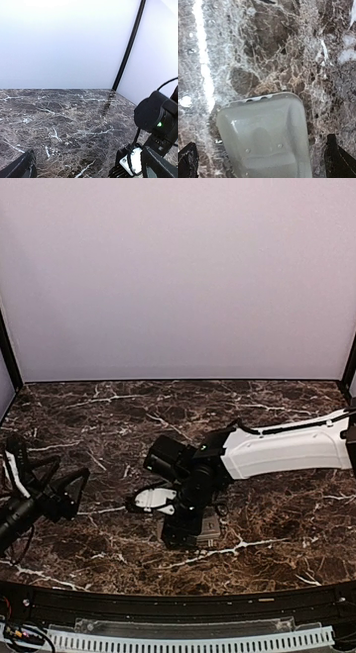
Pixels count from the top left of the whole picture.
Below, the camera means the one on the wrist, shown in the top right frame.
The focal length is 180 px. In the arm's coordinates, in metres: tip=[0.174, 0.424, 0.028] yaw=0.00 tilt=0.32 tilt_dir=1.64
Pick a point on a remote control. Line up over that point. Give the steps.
Remote control: at (264, 143)
Spot straight below the gripper: (261, 153)
Offset right in the image ≈ 0.002 m
Offset up in the image ≈ 0.012 m
Image right, in the arm's axes = (cos(yaw), sin(yaw)) = (cos(0.00), sin(0.00)) = (1.000, 0.000)
Image up, in the arm's axes = (-sin(yaw), cos(yaw)) = (0.000, 1.000)
Move = offset right × image right + offset up × image up = 0.002 × (1.000, 0.000) + 0.012 × (0.000, 1.000) = (0.002, 0.012) m
Target = tip + move = (0.174, 0.424) + (0.002, 0.012) = (0.176, 0.436) m
Length of the move = √(0.002² + 0.012²) = 0.012 m
Lined up before the move (within 0.02 m)? 0.012 < 0.02, so yes
